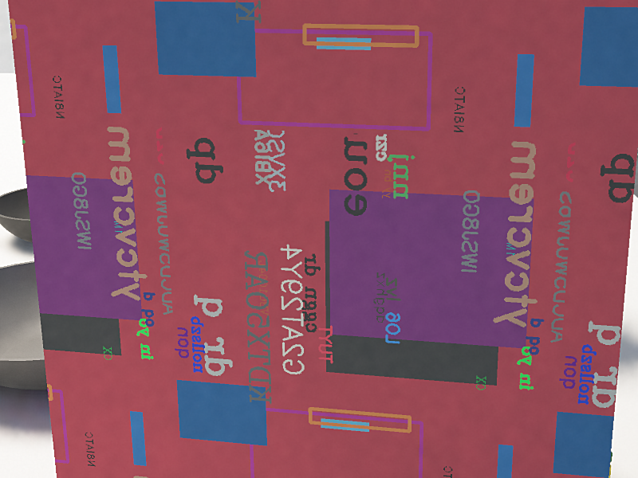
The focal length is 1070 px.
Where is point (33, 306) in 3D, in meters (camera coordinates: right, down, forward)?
(-0.196, 0.046, 0.739)

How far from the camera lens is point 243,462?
422mm

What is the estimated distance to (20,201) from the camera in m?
0.954

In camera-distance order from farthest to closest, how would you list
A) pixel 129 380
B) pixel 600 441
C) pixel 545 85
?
1. pixel 129 380
2. pixel 600 441
3. pixel 545 85

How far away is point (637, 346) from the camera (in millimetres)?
704

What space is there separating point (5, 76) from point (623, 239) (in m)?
1.468

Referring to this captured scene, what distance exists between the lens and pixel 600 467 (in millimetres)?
392

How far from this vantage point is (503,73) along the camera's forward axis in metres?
0.354

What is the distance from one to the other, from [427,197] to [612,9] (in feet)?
0.285

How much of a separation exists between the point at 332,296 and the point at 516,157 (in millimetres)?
84

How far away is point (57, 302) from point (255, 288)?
0.081 m

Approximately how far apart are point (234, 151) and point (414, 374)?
0.105m

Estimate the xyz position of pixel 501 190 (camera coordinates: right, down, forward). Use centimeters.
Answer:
(6.2, -1.7, 36.6)

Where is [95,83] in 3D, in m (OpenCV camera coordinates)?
(-0.080, -0.056, 0.384)

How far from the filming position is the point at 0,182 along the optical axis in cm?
109.8

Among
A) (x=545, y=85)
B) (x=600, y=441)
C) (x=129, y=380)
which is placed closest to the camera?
(x=545, y=85)

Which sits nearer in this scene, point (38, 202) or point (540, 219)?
point (540, 219)

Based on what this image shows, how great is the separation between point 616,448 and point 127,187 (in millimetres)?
324

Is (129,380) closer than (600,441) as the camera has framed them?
No

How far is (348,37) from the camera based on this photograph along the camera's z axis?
360mm

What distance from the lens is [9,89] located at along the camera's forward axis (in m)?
1.580

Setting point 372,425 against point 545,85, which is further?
point 372,425

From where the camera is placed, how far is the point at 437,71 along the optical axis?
1.174 ft
